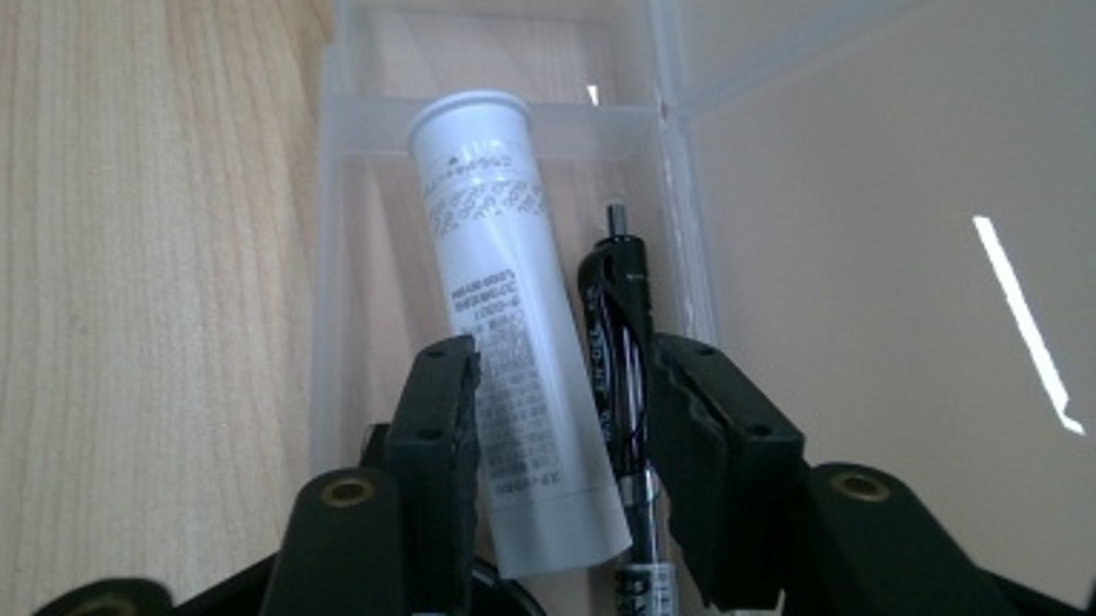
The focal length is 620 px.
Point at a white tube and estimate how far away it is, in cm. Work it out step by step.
Location: (507, 285)
Edges: (467, 94), (567, 568)
Size in pixels = √((567 − 467)² + (568 − 94)²) = 484 px
Actual size ≈ 8.9 cm
Depth = focal length × actual size ÷ size in pixels = 620 × 8.9 ÷ 484 = 11.4 cm
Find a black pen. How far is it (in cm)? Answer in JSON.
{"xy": [622, 325], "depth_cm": 13.0}
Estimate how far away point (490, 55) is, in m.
0.154
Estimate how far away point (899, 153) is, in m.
0.157
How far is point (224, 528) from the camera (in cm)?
11.8
